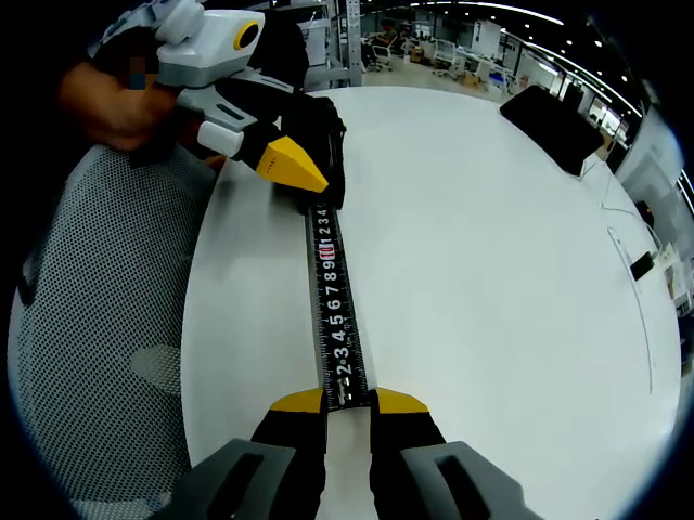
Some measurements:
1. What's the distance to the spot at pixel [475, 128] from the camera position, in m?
0.270 metres
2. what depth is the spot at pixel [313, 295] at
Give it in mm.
143 millimetres
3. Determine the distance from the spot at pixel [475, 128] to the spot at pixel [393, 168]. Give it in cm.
20.3 centimetres
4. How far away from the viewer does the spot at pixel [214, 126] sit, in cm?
11.0 centimetres
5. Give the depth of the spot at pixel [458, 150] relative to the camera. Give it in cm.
23.2 centimetres
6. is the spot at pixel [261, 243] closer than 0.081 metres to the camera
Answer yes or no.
No
